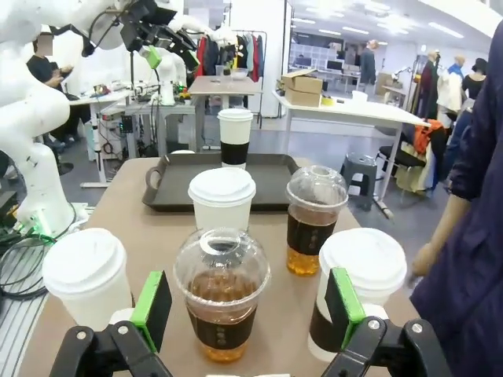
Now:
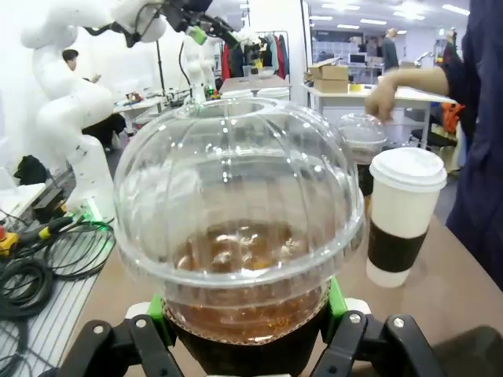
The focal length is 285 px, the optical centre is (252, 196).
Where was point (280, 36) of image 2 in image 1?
[259, 37]
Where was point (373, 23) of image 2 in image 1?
[356, 31]
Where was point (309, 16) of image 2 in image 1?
[291, 19]
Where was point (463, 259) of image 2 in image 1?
hidden
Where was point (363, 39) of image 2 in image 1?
[343, 46]
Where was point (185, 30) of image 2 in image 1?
[139, 50]
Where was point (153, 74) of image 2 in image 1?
[124, 67]
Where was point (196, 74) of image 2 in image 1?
[167, 70]
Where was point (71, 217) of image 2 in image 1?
[21, 230]
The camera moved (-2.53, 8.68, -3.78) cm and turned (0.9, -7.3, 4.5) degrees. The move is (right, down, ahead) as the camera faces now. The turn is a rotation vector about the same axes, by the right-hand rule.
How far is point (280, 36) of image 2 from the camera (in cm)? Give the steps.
Same point in image 1: (259, 37)
Lens distortion: too large to triangulate
Depth by eye ≈ 377.6 cm
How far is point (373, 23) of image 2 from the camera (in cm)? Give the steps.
Same point in image 1: (356, 31)
Lens distortion: too large to triangulate
Depth by eye ≈ 478.7 cm
